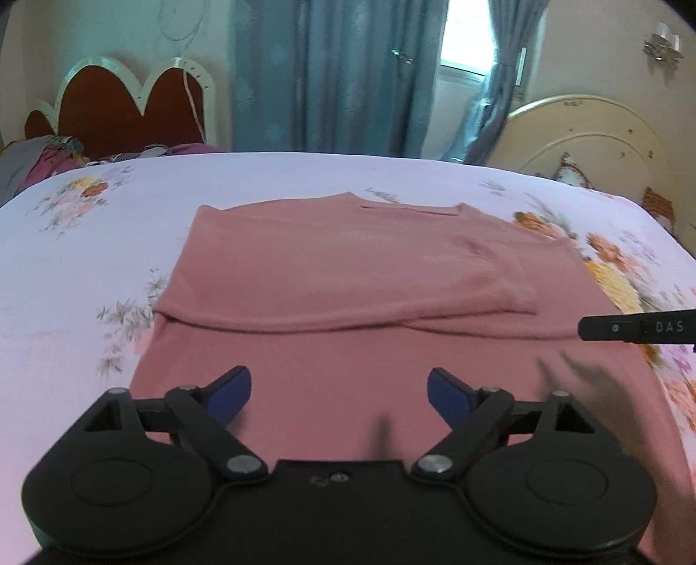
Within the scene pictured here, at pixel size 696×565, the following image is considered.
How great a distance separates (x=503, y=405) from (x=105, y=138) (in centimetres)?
190.3

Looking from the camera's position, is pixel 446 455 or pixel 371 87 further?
pixel 371 87

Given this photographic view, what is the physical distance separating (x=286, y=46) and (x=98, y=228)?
112.6 cm

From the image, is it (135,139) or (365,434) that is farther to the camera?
(135,139)

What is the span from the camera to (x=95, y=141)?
1209mm

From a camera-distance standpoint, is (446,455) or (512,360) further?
(512,360)

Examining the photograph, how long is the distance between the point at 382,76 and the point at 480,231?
42.39 inches

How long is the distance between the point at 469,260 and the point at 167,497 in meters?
0.35

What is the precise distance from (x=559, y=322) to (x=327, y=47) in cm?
130.9

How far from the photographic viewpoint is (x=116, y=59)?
987mm

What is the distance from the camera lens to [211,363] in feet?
0.73

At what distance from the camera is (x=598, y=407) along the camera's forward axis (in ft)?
0.68

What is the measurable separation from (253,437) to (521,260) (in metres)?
0.37

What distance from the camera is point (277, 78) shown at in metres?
1.10

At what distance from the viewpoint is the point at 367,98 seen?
1.19m

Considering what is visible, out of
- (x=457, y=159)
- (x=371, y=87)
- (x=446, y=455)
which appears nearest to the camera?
(x=446, y=455)

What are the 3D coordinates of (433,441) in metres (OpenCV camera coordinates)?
(0.060, 0.095, 0.189)

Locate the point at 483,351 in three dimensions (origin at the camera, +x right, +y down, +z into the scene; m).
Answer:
(0.121, 0.048, 0.254)

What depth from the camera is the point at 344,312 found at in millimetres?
267

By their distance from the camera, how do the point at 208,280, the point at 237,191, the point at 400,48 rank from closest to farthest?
the point at 208,280
the point at 237,191
the point at 400,48

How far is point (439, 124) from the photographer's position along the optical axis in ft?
4.24

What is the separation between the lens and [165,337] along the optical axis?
23.4 centimetres

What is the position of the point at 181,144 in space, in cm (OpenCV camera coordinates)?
(-76.4, -72.1, 129.7)
